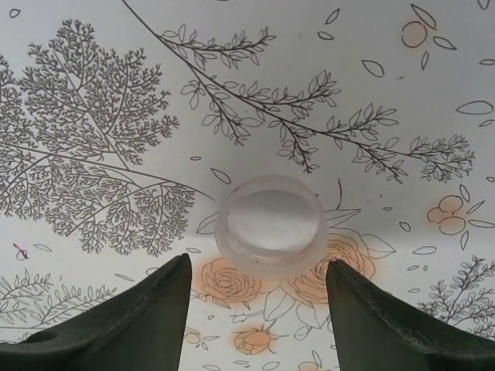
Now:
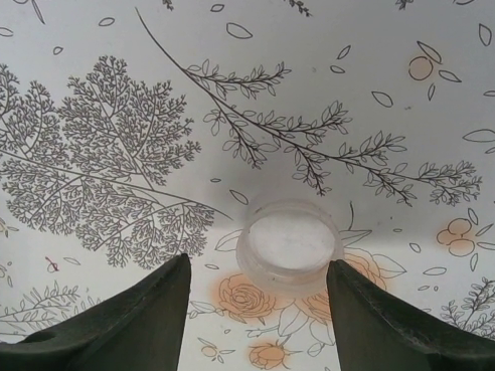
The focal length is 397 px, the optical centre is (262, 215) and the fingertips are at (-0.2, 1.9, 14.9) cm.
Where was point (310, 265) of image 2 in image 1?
[294, 245]
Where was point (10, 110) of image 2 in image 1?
out of view
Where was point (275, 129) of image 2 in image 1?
[258, 101]
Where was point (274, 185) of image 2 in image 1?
[258, 163]
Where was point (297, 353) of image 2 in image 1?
[283, 337]
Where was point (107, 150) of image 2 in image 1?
[76, 126]
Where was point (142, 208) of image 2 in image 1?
[117, 190]
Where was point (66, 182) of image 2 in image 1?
[32, 162]
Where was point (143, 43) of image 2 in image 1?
[111, 5]
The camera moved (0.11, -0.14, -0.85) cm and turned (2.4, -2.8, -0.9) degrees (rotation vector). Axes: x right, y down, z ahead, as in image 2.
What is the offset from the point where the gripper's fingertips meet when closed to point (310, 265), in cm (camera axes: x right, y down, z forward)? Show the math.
In image 1: (294, 245)
Lens distortion: small
With the camera's turn undone = (294, 245) rotated by (-2.4, 2.8, 0.9) degrees = (313, 263)
Parallax in x = 313 - 310 = 3 px, too small to triangulate
Depth by eye ≈ 16.7 cm
Right of the camera = (x - centre x) · depth / focal length = (310 - 262) · 16.7 / 397 = 2.0 cm
Down from the camera = (y - centre y) · depth / focal length = (265 - 215) · 16.7 / 397 = 2.1 cm
From the fingertips = (right, down, depth) - fingertips = (2.0, 2.1, 16.7) - (-0.2, 1.9, 14.9) = (2.2, 0.2, 1.8) cm
If I closed now, would that point be between the fingertips? maybe
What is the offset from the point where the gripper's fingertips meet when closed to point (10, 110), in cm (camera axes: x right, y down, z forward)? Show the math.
In image 1: out of view, so can't triangulate
Depth by eye ≈ 14.8 cm
Right of the camera = (x - centre x) · depth / focal length = (10 - 262) · 14.8 / 397 = -9.4 cm
Down from the camera = (y - centre y) · depth / focal length = (110 - 215) · 14.8 / 397 = -3.9 cm
From the fingertips = (right, down, depth) - fingertips = (-9.4, -3.9, 14.8) - (-0.2, 1.9, 14.9) = (-9.2, -5.8, -0.1) cm
If I closed now, would that point be between the fingertips? no
